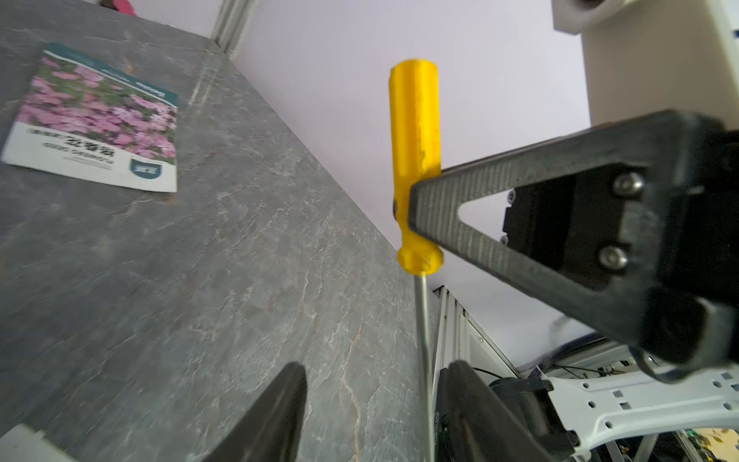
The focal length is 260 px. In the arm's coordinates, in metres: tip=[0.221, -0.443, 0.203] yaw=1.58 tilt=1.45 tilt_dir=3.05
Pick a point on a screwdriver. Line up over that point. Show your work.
Screwdriver: pixel (414, 76)
Where the gripper would land: (372, 375)
Error right in the picture ≈ -0.045 m (as if seen from straight overhead; perspective puts the point's pixel right of the landing spot)
Error up in the picture ≈ 0.044 m
Picture right, in the arm's axes = (cos(yaw), sin(yaw)) = (cos(1.58), sin(1.58)) = (-0.009, 1.000)
Picture up, in the arm's axes = (-sin(yaw), cos(yaw)) = (-1.000, -0.009)
Move = error right × picture right + error up × picture up = -0.045 × (-0.009, 1.000) + 0.044 × (-1.000, -0.009) = (-0.044, -0.045) m
Target = tip + move = (0.221, -0.443) + (-0.044, -0.045) = (0.177, -0.488) m
Distance to move = √((-0.044)² + (-0.045)²) = 0.063 m
Lined up already (within 0.02 m)? 0.063 ≥ 0.02, so no
